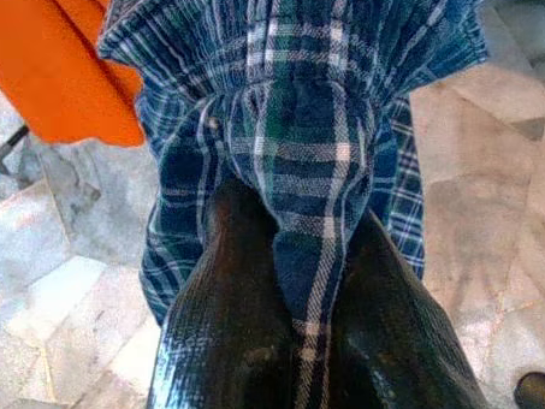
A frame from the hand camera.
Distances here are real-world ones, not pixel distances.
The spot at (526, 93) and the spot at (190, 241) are 0.91 m apart.
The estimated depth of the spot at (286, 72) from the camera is 0.07 m.
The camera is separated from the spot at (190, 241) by 0.13 m.
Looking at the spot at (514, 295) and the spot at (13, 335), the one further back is the spot at (13, 335).
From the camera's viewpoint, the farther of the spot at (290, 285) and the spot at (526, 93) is the spot at (526, 93).
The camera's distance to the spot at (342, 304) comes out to 0.06 m.
